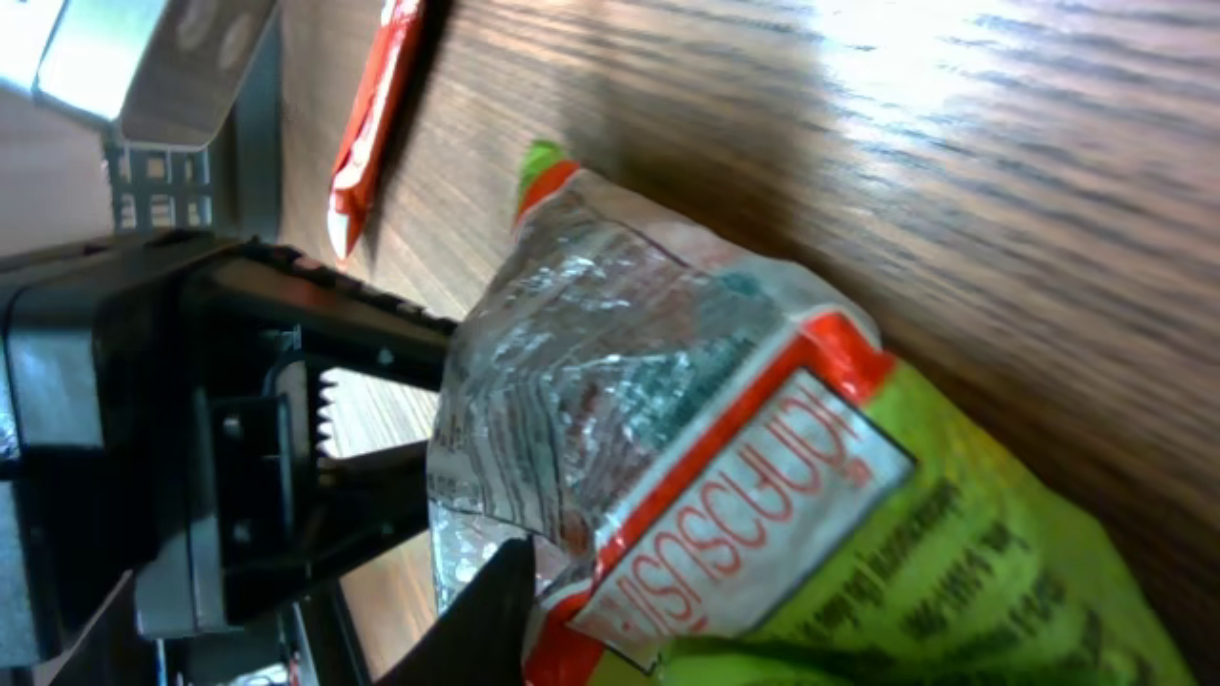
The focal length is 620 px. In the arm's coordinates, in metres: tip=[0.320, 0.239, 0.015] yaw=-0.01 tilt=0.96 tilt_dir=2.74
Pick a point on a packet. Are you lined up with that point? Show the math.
Packet: at (790, 526)
Spot straight below the gripper: (602, 567)
Error right in the picture ≈ 0.030 m
Error up in the picture ≈ 0.016 m
Picture right, in the arm's axes = (cos(yaw), sin(yaw)) = (cos(-0.01), sin(-0.01)) = (1.000, -0.010)
Picture up, in the arm's axes = (-sin(yaw), cos(yaw)) = (0.010, 1.000)
Move = error right · picture right + error up · picture up = 0.030 · (1.000, -0.010) + 0.016 · (0.010, 1.000) = (0.030, 0.016) m
Goal = tip + move = (0.320, 0.239) + (0.030, 0.016) = (0.350, 0.255) m
Distance to move = √(0.030² + 0.016²) = 0.034 m
Lined up (within 0.02 m)? 0.034 ≥ 0.02, so no
